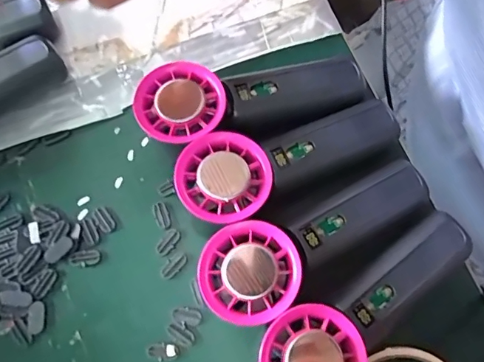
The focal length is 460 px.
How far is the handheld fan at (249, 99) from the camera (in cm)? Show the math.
Edge pixels: (132, 103), (364, 99)
True span ≈ 16.2 cm
Apparent span = sqrt((364 - 132)^2 + (103 - 99)^2) = 232 px
Depth = focal length * true span / apparent span = 460 * 16.2 / 232 = 32.1 cm
